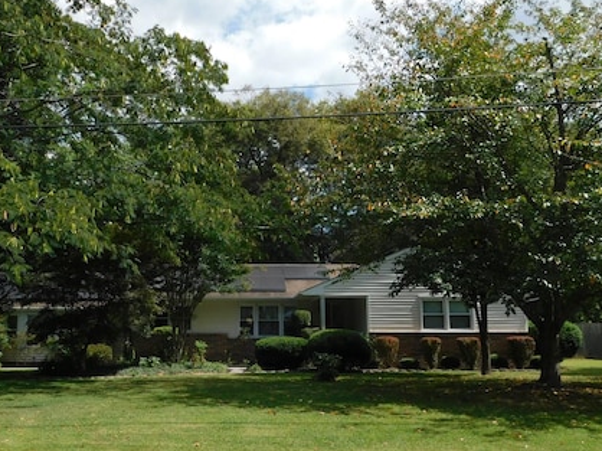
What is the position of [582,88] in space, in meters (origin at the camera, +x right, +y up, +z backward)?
(5.37, 2.62, -14.12)

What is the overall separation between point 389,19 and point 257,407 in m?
10.4

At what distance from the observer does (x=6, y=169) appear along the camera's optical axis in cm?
1234

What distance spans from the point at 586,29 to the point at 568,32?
31.5 inches

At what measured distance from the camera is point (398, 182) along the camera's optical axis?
49.4 ft

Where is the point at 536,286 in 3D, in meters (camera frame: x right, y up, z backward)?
(4.36, -1.13, -13.60)

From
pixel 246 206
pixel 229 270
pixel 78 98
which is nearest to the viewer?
pixel 78 98

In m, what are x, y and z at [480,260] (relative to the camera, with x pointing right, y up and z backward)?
(3.57, -0.69, -14.53)

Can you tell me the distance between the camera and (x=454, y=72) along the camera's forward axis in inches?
590

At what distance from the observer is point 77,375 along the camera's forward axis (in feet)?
72.6

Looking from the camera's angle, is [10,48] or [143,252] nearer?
[10,48]

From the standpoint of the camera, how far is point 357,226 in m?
17.7

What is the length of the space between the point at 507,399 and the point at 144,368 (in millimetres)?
12003

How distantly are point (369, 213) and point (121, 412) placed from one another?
6.58m

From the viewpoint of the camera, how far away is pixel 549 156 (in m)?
14.9

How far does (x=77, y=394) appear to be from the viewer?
16.2 metres

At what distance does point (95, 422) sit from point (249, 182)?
37065mm

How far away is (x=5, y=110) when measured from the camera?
49.8ft

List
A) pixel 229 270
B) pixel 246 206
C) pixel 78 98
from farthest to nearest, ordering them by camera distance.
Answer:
pixel 229 270, pixel 246 206, pixel 78 98

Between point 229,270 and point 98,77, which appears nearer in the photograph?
point 98,77

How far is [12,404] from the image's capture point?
46.7 ft

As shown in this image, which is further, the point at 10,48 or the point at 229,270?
the point at 229,270

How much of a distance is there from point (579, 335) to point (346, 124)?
52.3 feet
